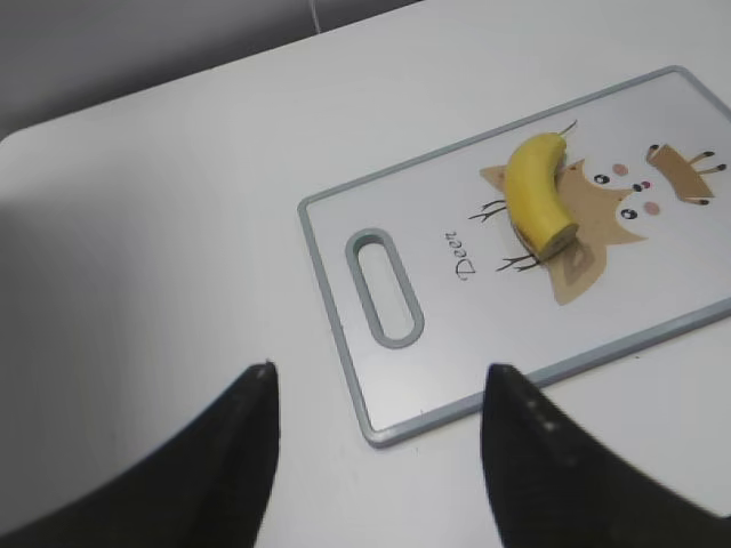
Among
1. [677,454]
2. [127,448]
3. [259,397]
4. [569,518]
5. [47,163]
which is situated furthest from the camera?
[47,163]

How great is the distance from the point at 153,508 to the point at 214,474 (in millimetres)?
11

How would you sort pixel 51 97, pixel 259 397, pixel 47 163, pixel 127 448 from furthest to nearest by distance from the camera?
1. pixel 51 97
2. pixel 47 163
3. pixel 127 448
4. pixel 259 397

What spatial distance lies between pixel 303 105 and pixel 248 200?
0.122 m

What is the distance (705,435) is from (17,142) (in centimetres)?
67.3

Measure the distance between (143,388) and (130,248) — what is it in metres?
0.137

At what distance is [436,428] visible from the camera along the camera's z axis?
358mm

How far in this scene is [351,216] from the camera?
0.460m

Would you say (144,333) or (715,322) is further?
(144,333)

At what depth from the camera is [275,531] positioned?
13.45 inches

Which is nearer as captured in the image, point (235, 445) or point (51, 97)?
point (235, 445)

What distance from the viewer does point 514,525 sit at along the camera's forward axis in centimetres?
9.8

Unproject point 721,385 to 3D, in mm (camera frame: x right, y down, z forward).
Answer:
(214, 79, 342)

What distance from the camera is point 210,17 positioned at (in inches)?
24.18

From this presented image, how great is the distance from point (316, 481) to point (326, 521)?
2.4 centimetres

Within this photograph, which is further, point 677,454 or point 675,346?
point 675,346

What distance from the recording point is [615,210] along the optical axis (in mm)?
417

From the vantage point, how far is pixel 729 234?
39.1cm

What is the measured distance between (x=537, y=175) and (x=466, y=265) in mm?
84

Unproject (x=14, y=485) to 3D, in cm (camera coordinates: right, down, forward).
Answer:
(-24.3, 16.0, 39.0)

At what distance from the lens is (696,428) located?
330 mm

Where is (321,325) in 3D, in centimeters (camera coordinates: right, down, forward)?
(-3.3, 5.3, 41.3)

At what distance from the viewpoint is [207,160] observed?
0.536 m
